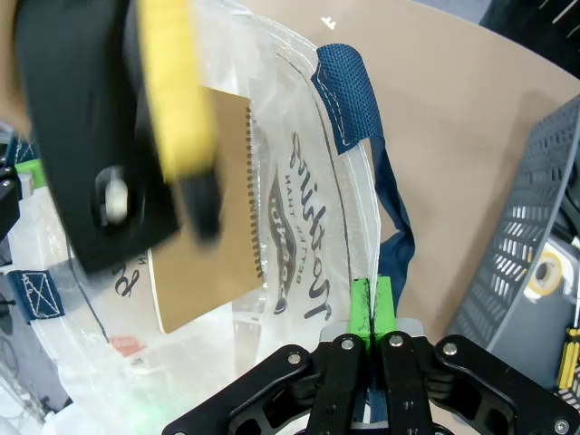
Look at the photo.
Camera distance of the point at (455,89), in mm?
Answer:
Roughly 351 mm.
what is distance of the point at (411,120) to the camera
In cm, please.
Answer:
Roughly 35.8 cm.
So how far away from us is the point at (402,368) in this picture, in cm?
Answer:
Roughly 8.5 cm.
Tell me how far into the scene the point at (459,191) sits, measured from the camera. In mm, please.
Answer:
Roughly 362 mm.
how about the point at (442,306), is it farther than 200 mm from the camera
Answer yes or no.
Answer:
Yes.
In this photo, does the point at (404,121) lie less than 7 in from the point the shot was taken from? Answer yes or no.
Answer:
No.
